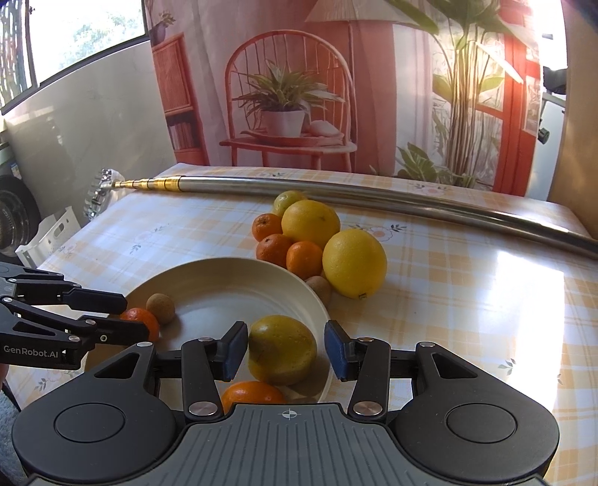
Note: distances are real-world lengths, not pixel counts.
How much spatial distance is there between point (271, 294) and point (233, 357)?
0.136 metres

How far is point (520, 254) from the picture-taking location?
24.8 centimetres

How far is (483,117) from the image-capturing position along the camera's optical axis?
0.480m

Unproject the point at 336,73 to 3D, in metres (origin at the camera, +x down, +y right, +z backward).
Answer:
(-0.487, 0.130, -0.599)

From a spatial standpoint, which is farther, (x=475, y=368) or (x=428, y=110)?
(x=428, y=110)

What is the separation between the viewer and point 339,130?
704mm

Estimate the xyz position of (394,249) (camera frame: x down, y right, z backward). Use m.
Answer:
(-0.012, 0.116, -0.285)

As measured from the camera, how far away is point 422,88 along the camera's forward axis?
524mm

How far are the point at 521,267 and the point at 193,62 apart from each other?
1.009m

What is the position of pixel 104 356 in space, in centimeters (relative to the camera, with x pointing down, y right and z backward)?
(7.6, -14.6, -18.0)

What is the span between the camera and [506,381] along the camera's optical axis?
147mm

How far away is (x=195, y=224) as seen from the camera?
1.237ft

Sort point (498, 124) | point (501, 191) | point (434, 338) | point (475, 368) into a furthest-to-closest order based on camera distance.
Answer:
1. point (501, 191)
2. point (498, 124)
3. point (434, 338)
4. point (475, 368)

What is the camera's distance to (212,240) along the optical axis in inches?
13.31

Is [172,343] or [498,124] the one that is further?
[498,124]

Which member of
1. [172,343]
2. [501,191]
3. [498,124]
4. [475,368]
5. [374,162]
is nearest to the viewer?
[475,368]

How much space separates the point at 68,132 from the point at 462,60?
61.63 inches

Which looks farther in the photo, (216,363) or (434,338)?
(434,338)

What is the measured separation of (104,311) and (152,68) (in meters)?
1.264

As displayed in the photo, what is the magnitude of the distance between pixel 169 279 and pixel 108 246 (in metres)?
0.200

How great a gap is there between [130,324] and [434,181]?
0.743 metres

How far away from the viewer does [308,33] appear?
54.6 cm

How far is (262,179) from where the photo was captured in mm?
403
